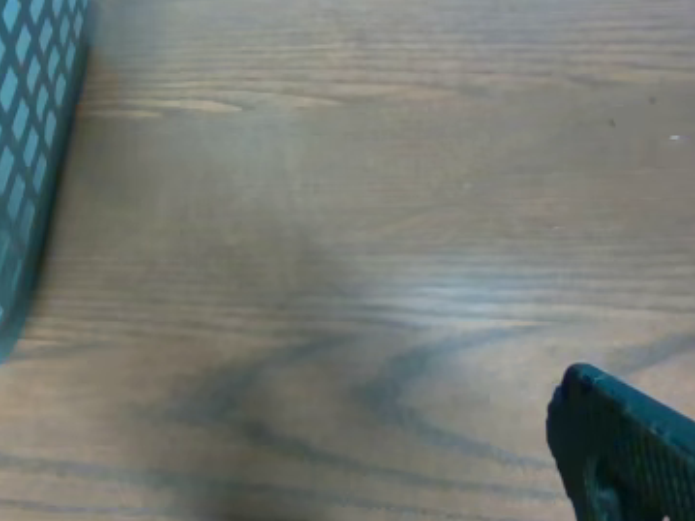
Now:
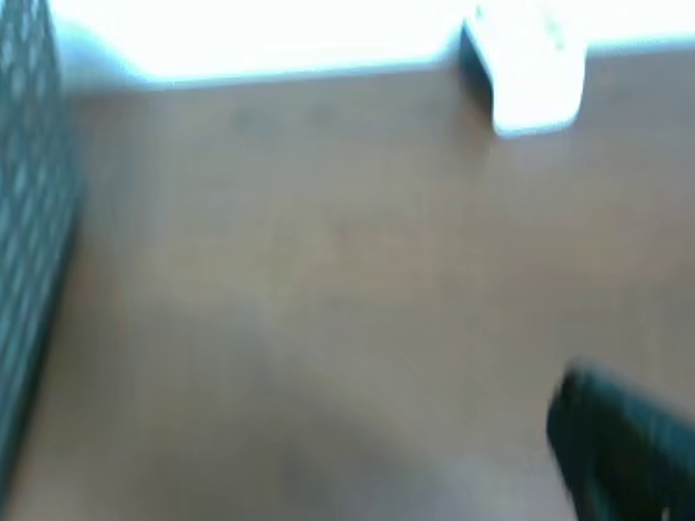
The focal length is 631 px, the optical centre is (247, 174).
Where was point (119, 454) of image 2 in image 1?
[139, 248]
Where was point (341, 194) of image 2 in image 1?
[360, 3]
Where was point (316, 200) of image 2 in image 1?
[333, 9]
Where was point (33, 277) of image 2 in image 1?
[44, 82]
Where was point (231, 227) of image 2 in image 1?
[244, 37]
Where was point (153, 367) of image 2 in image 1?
[169, 171]
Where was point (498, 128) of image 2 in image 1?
out of view
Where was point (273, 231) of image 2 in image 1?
[288, 40]
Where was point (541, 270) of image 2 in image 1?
[564, 76]
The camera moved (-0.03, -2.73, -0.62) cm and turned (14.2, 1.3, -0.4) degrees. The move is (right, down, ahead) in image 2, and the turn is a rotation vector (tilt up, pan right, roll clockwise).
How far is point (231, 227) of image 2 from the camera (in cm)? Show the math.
In image 1: (244, 37)
Lens distortion: small
Corrected for the turn = (244, 37) rotated by (-14.2, -1.3, 0.4) degrees = (230, 195)
Shift in y = 195 - 227 = -32 px
Pixels from centre = 195 - 174 = 21 px
Depth = (focal length * move down - pixels from centre * move ahead) / shift = (631 * (-2.73) - 21 * (-0.62)) / (-32) = (-1722.63 - (-13.02)) / (-32) = -1709.61 / (-32) = 53.4 cm
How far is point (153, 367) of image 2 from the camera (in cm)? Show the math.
In image 1: (169, 171)
Lens distortion: small
Corrected for the turn = (169, 171) rotated by (-14.2, -1.3, 0.4) degrees = (151, 330)
Shift in y = 330 - 367 = -37 px
Pixels from centre = 330 - 174 = 156 px
Depth = (focal length * move down - pixels from centre * move ahead) / shift = (631 * (-2.73) - 156 * (-0.62)) / (-37) = (-1722.63 - (-96.72)) / (-37) = -1625.91 / (-37) = 43.9 cm
